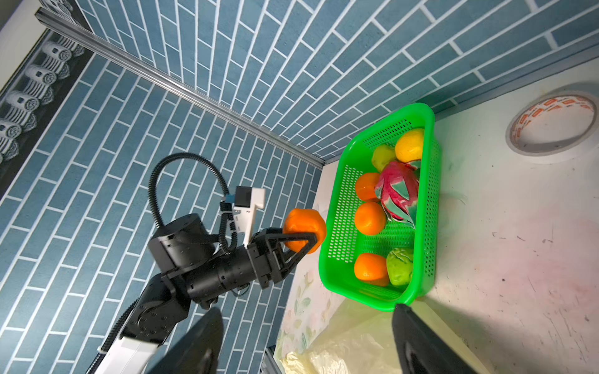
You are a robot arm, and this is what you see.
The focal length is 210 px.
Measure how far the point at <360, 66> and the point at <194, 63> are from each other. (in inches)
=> 19 in.
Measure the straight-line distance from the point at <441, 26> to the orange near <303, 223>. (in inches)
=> 15 in.
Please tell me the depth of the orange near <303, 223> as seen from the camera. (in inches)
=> 13 in.
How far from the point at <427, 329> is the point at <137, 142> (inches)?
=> 34 in.
